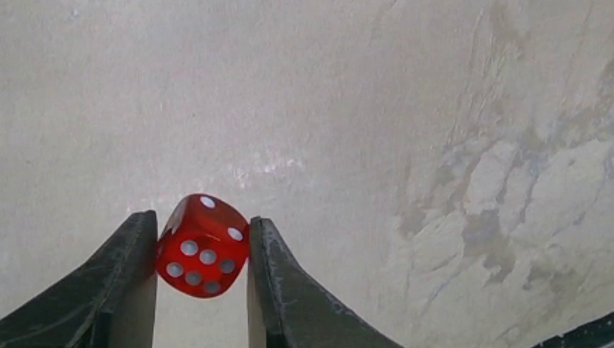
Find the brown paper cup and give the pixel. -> I don't see a brown paper cup.
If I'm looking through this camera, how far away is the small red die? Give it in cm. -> 13.7 centimetres.
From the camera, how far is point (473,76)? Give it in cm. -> 31.5 centimetres.
